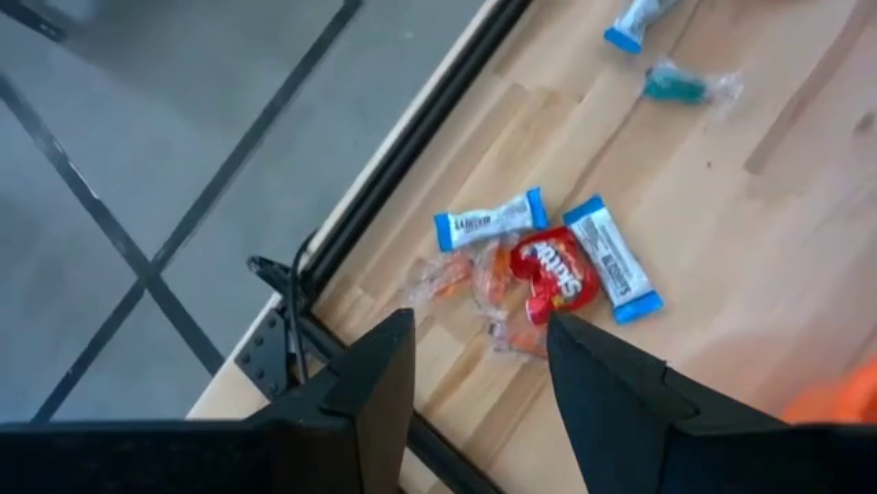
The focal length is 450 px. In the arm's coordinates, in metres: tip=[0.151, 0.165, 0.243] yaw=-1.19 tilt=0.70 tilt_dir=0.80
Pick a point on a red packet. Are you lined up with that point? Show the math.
Red packet: at (550, 261)
Where the gripper would land if it went straight down: (564, 364)
Gap right in the picture ≈ -0.003 m
Gap up in the picture ≈ 0.072 m
Picture right, in the arm's axes = (cos(yaw), sin(yaw)) = (cos(-1.19), sin(-1.19)) = (0.372, -0.928)
Picture up, in the arm's axes = (-sin(yaw), cos(yaw)) = (0.928, 0.372)
Move = gap right * picture right + gap up * picture up = -0.003 * (0.372, -0.928) + 0.072 * (0.928, 0.372) = (0.066, 0.030) m
Target = tip + move = (0.151, 0.165) + (0.066, 0.030) = (0.217, 0.195) m
Length of the move = sqrt(0.066^2 + 0.030^2) = 0.072 m
Lined up (within 0.02 m)? 0.072 >= 0.02, so no
